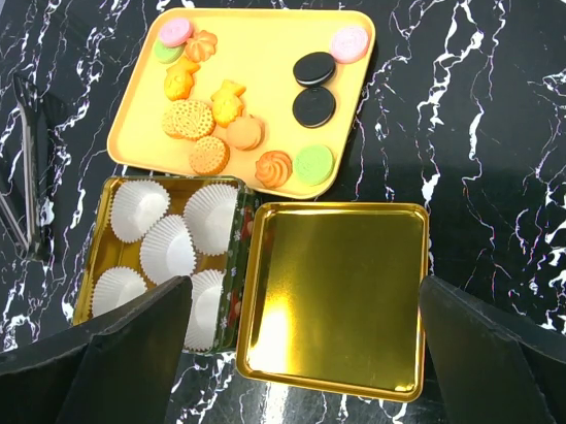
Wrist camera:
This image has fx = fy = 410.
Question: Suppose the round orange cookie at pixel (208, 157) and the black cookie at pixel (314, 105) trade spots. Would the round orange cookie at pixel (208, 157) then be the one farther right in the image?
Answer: yes

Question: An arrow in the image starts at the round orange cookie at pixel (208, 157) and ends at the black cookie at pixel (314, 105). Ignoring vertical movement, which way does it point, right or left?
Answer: right

